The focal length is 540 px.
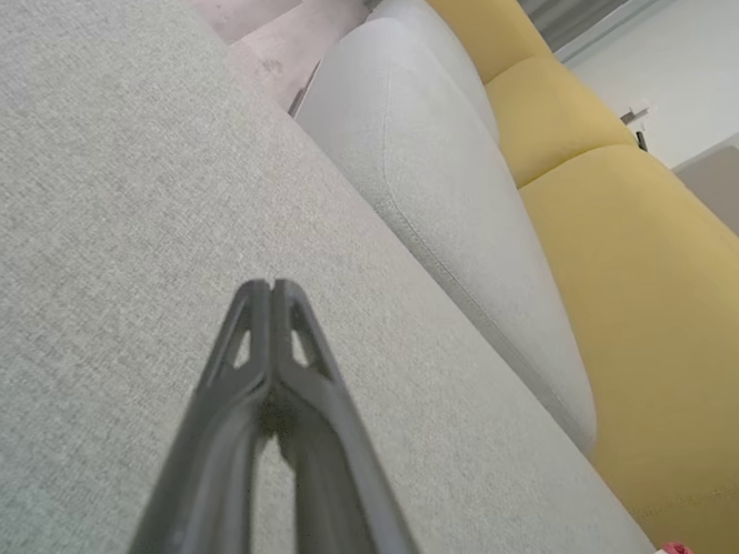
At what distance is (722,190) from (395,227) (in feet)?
4.735

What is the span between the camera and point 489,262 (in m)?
0.745

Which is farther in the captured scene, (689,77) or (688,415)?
(689,77)

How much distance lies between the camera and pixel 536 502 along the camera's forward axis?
0.364 m

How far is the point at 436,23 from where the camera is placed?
2.179m

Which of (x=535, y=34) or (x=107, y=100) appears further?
(x=535, y=34)

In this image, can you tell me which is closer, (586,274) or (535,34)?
(586,274)

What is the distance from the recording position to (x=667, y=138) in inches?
80.61

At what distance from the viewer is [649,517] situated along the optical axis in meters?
0.827

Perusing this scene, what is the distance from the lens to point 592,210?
4.666 feet

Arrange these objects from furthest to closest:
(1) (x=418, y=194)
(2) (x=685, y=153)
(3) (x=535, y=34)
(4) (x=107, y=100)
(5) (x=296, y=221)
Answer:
(3) (x=535, y=34)
(2) (x=685, y=153)
(1) (x=418, y=194)
(5) (x=296, y=221)
(4) (x=107, y=100)

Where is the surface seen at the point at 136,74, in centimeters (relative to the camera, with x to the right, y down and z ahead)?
(-11.1, -9.7, 24.0)

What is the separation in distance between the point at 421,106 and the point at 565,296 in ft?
1.765

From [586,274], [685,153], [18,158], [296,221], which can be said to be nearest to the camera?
[18,158]

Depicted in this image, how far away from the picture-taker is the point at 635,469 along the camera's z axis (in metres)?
0.859

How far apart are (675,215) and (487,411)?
41.71 inches

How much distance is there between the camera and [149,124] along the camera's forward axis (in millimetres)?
228

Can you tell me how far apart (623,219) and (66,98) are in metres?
1.319

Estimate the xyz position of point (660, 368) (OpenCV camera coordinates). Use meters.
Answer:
(0.458, 0.144, 0.961)

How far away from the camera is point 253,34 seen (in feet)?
4.927

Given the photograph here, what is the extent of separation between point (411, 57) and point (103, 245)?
44.25 inches

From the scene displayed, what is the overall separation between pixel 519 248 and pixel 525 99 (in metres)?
1.525

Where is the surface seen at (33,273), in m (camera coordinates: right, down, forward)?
(-0.099, -0.001, 0.146)
